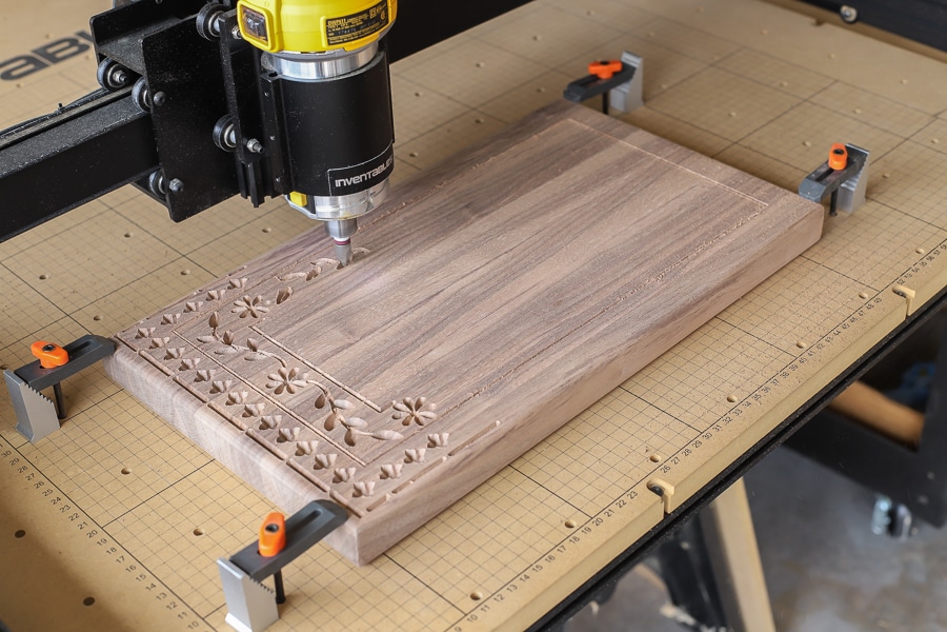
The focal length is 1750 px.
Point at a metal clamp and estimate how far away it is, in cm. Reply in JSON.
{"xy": [612, 85], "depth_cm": 159.9}
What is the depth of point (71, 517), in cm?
123.3
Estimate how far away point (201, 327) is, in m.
1.315
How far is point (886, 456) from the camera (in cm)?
195.3
